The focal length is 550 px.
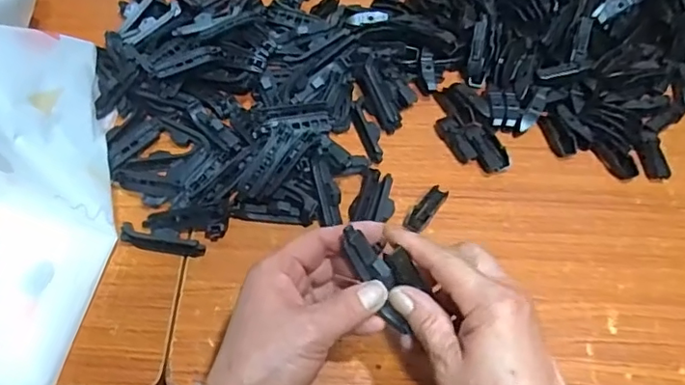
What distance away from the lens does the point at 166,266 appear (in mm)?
443

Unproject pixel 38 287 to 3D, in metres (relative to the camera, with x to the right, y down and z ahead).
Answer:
(-0.247, 0.077, 0.422)

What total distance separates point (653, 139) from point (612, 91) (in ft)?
0.193

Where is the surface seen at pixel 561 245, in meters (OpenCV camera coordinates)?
(0.179, 0.043, 0.474)

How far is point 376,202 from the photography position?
47.7 cm

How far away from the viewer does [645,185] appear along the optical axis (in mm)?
508

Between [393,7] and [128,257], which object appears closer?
[128,257]

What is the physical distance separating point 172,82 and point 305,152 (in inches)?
6.43

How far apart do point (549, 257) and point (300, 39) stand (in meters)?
0.313

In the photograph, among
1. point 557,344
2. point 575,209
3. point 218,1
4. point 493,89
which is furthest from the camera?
point 218,1

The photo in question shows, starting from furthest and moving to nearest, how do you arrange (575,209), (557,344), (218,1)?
1. (218,1)
2. (575,209)
3. (557,344)

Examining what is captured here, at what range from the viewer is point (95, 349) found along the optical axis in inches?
16.06

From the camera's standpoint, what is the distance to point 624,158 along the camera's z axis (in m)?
0.512

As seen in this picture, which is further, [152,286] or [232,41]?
[232,41]

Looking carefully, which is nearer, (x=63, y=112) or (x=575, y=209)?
(x=63, y=112)

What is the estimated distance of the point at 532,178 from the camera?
0.508 m

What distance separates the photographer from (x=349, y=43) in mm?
553

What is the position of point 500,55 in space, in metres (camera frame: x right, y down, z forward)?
(0.156, -0.138, 0.563)

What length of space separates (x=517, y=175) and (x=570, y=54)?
149 millimetres

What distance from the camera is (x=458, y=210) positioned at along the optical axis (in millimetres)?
489

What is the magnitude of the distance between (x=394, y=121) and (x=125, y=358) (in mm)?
314

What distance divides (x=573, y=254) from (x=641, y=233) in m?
0.062

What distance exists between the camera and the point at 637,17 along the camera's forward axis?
567 mm
